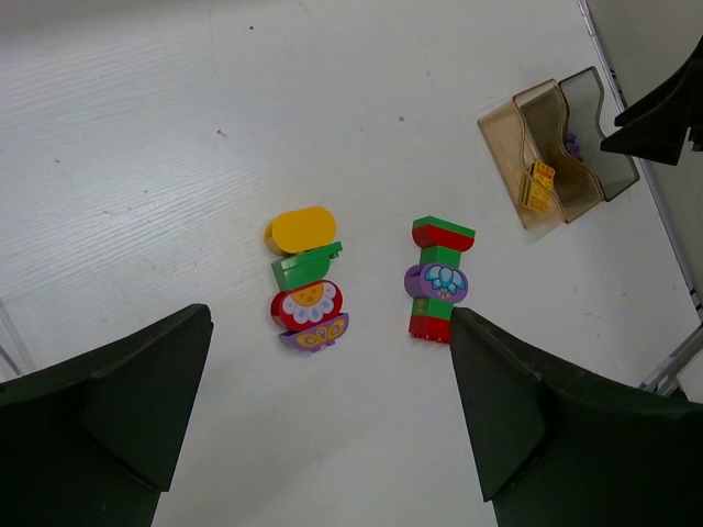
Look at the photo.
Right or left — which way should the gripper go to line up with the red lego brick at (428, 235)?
right
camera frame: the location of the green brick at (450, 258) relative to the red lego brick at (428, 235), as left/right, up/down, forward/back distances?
right 2.5 centimeters / down 2.5 centimeters / forward 0.5 centimeters
